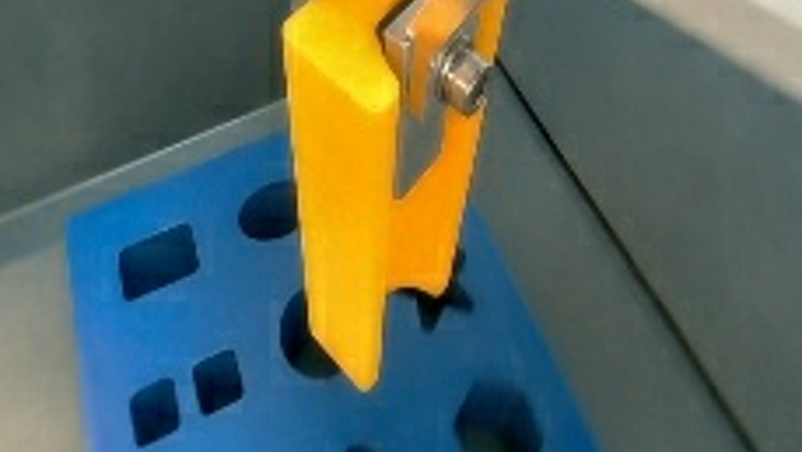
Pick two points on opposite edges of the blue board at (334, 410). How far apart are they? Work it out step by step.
Real span ≈ 23.7 cm
Opposite edges: (87, 437), (564, 385)
Span in the image = √((564 - 87)² + (437 - 385)²) = 480 px
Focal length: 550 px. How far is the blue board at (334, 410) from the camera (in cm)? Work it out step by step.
Distance from the camera = focal length · real span / span in the image = 550 · 23.7 / 480 = 27.2 cm
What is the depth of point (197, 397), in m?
0.277
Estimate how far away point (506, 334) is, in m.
0.288
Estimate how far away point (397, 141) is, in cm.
12.5
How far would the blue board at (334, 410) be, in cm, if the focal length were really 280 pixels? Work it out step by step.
Distance from the camera = focal length · real span / span in the image = 280 · 23.7 / 480 = 13.8 cm
